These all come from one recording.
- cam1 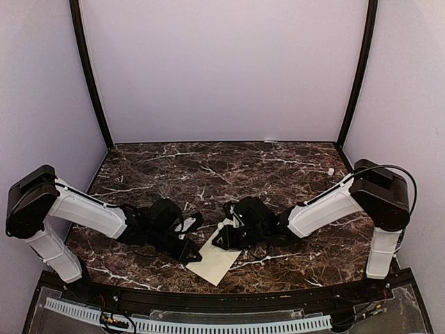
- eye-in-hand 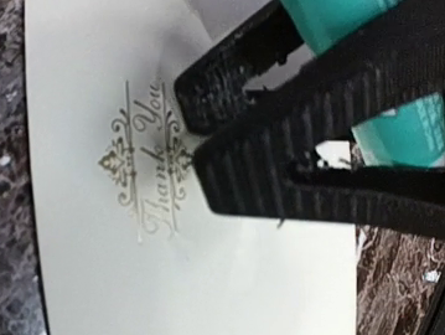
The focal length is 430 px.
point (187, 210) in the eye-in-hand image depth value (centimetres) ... 10.2
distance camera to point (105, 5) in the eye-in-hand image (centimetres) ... 9.2
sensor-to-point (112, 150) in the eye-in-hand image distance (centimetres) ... 9.0
